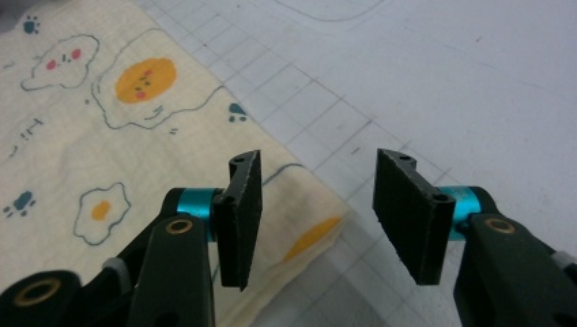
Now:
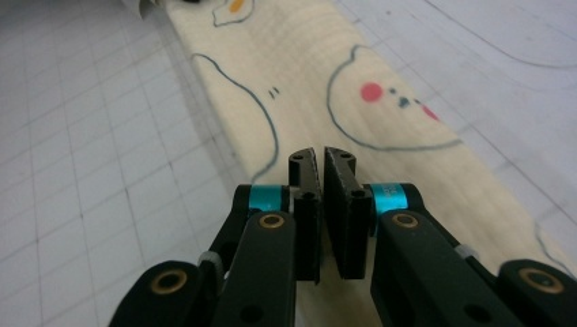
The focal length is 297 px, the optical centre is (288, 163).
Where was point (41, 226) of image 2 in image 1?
out of view
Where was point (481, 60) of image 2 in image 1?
[297, 24]
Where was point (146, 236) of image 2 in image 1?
[55, 190]
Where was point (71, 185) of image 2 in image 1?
out of view
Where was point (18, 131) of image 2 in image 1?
out of view
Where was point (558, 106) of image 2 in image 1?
[342, 42]
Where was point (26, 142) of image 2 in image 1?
out of view
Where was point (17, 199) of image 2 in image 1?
out of view
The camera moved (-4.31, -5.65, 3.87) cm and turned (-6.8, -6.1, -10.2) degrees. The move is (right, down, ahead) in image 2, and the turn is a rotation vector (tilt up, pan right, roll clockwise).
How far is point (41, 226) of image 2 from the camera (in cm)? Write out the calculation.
Same point in image 1: out of view, so can't triangulate
Depth by eye ~ 14.1 cm
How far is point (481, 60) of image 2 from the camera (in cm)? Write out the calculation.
Same point in image 1: (297, 24)
Lens distortion: small
Without the rotation = (297, 24) rotated by (6.8, 6.1, 10.2) degrees = (360, -17)
Parallax in x = 360 - 481 = -121 px
Pixels from centre = 360 - 288 = 72 px
Depth = (focal length * move right - pixels from centre * move ahead) / parallax = (297 * (-4.31) - 72 * 3.87) / (-121) = (-1280.07 - 278.64) / (-121) = -1558.71 / (-121) = 12.9 cm
